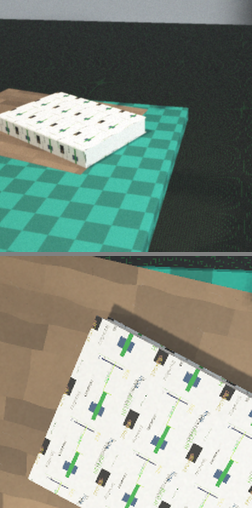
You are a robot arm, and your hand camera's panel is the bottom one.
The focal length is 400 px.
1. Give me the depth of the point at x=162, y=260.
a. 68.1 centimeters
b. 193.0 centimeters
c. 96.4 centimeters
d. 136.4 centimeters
c
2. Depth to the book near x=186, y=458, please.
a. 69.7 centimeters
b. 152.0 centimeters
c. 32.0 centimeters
c
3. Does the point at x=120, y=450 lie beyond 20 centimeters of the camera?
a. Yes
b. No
a
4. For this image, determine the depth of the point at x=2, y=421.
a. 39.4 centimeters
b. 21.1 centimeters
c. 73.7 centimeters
a
